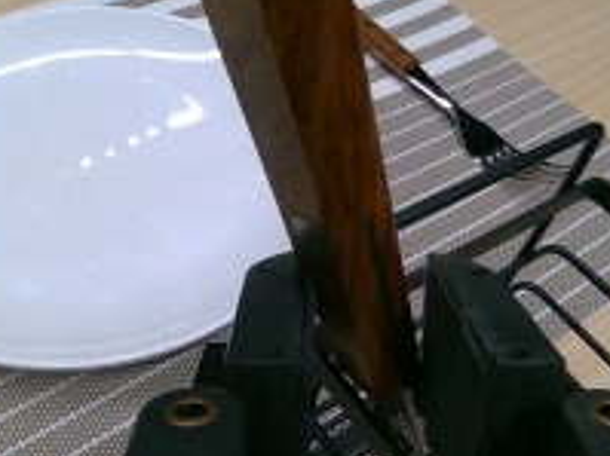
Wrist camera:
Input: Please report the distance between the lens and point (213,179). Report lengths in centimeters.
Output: 29.7 centimeters.
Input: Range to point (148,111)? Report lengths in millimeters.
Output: 319 millimeters.
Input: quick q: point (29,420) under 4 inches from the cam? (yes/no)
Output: No.
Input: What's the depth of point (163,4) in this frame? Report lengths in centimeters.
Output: 38.1 centimeters.
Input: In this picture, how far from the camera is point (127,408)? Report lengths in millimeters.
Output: 233 millimeters.
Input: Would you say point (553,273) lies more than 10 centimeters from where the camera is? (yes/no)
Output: Yes.
